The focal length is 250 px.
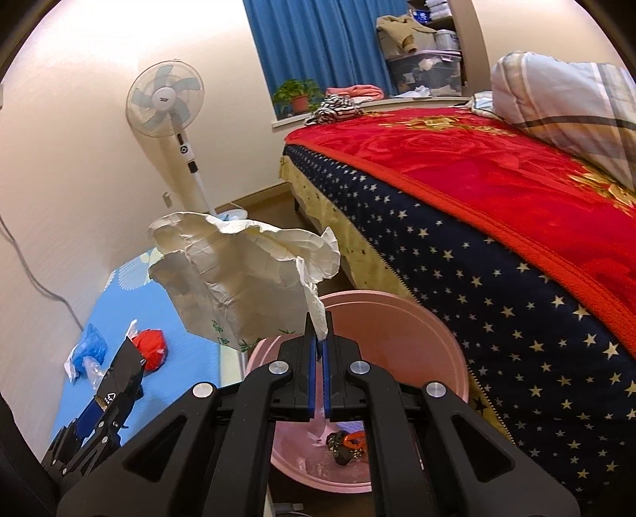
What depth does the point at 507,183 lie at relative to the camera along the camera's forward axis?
19.8 cm

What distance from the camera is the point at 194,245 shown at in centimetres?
11.9

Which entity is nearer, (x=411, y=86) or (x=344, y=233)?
(x=344, y=233)

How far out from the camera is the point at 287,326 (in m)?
0.138

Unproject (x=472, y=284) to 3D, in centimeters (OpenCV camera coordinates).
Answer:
(13.5, 2.0, 18.3)

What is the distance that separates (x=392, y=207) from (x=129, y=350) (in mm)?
331

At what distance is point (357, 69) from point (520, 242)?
95.71 inches

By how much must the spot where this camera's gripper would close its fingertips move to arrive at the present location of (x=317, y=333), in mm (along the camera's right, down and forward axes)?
(-1, -5, -26)

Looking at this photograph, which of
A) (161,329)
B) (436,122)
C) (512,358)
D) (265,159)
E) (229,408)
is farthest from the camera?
(265,159)

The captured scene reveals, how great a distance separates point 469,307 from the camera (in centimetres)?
19.5

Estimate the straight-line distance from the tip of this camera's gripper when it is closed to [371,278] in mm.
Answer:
310

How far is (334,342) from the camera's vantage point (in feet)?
0.316

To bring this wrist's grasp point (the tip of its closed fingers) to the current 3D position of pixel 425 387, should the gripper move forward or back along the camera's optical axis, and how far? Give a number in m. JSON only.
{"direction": "back", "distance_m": 0.063}

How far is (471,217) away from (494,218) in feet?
0.073

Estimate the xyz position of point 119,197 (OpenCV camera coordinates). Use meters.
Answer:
(-0.793, -0.259, 0.713)

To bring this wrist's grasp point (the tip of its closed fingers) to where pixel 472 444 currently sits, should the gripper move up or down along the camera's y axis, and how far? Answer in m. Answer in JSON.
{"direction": "down", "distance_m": 0.017}

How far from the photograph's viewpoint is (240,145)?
1.386m

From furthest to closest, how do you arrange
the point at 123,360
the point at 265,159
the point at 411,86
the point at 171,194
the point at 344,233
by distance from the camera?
the point at 411,86 > the point at 265,159 > the point at 171,194 > the point at 344,233 > the point at 123,360

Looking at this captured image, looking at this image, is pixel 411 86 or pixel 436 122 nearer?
pixel 436 122

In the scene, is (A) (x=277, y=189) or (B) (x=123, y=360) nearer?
(B) (x=123, y=360)

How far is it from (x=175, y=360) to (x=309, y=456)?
0.257m

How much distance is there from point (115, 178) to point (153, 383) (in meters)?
0.894

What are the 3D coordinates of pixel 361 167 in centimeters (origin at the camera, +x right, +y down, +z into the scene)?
(6.9, -14.7, 35.9)

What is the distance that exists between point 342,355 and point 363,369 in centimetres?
1.4

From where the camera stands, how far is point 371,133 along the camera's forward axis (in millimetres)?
501

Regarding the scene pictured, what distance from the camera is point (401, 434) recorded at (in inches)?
1.91

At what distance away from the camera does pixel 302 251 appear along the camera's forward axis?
0.119 metres
